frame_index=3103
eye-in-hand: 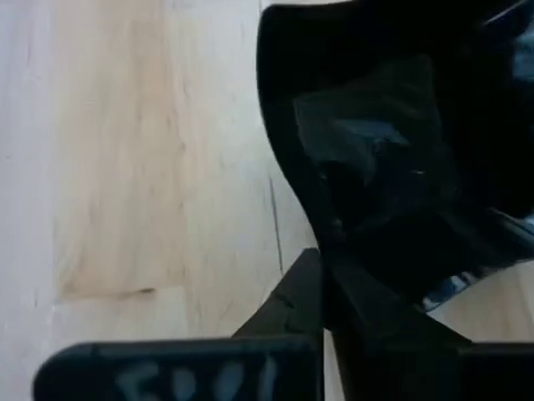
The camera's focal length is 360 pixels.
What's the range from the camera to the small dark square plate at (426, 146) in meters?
About 0.112 metres.
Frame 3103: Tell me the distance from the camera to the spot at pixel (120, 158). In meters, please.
The camera is 0.138 metres from the spot at pixel (120, 158).
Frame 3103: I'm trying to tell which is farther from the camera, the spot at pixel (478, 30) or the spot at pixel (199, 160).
The farther one is the spot at pixel (199, 160).
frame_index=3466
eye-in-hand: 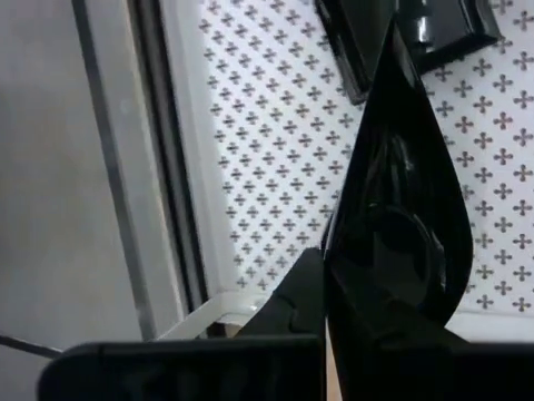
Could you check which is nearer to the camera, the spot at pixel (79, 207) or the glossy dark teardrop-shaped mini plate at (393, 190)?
The closer one is the glossy dark teardrop-shaped mini plate at (393, 190).
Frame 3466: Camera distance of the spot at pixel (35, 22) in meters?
I'd estimate 1.621 metres.
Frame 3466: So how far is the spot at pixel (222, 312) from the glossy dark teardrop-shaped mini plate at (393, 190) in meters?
It comes to 0.164 metres.
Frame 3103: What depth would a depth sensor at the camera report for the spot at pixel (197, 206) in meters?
Estimated at 0.134 metres.
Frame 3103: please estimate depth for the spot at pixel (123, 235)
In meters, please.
The camera is 0.132 metres from the spot at pixel (123, 235).
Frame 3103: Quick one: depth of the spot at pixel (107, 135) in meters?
Somewhere near 0.140 metres.
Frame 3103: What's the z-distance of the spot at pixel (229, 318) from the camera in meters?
About 0.126 metres.
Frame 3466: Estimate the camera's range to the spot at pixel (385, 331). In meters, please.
The camera is 0.060 metres from the spot at pixel (385, 331).
